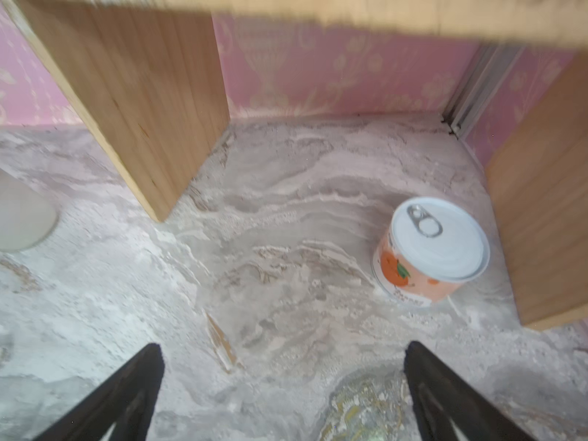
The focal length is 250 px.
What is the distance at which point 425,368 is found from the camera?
0.081 metres

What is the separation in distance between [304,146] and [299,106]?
0.094 m

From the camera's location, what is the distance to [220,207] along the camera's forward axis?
299 mm

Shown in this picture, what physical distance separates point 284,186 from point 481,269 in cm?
21.2

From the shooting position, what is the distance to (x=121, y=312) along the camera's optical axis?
0.229 meters

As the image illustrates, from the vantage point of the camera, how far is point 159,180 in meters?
0.261

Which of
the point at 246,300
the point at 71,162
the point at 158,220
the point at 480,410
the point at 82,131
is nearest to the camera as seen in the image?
the point at 480,410

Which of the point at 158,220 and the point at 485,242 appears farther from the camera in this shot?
the point at 158,220

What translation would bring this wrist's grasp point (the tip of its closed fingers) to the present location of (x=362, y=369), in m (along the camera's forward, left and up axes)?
(0.117, -0.063, -0.068)

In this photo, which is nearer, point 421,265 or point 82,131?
point 421,265

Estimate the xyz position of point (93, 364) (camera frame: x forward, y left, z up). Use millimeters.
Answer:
(205, 172, -115)

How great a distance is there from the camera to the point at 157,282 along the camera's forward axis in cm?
24.5

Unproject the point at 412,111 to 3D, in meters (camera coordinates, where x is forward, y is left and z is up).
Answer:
(0.440, -0.204, 0.179)

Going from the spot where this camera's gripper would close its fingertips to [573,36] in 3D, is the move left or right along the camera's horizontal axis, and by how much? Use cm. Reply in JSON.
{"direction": "right", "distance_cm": 9.9}

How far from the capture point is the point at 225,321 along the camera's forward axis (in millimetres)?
228

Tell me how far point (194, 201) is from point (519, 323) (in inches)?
13.91

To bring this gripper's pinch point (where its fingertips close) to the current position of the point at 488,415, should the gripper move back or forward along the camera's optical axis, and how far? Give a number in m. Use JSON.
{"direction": "back", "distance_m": 0.032}

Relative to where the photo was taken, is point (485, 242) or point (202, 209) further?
point (202, 209)

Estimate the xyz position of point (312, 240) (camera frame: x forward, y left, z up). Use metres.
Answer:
(0.278, -0.020, -0.021)

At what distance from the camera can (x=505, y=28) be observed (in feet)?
0.286

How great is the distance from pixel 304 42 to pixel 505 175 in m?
0.299

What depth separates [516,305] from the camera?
246mm

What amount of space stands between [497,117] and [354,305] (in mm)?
353

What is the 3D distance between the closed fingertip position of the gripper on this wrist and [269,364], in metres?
0.134

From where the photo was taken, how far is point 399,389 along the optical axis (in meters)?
0.206

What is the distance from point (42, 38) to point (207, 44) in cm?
19.1

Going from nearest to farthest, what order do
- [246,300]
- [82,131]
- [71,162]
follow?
[246,300], [71,162], [82,131]
